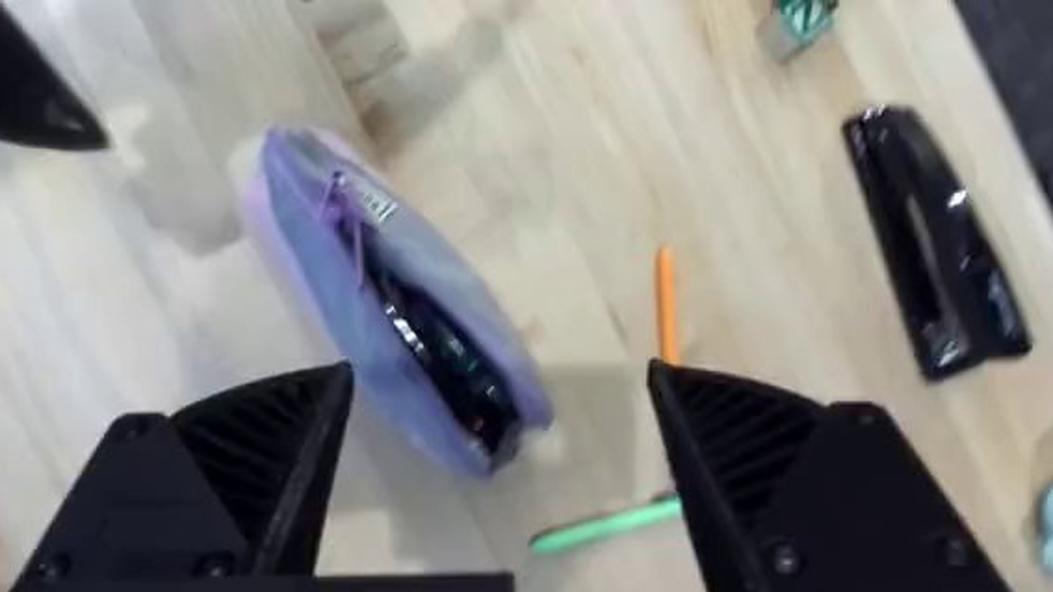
Prompt: the bag how wide
Response: 0.081 meters

Prompt: Find the depth of the bag.
Response: 0.345 meters

Prompt: The bag: how long?
Response: 0.222 meters

Prompt: What's the camera's distance to the green pen at pixel (559,539)?
Response: 0.420 meters

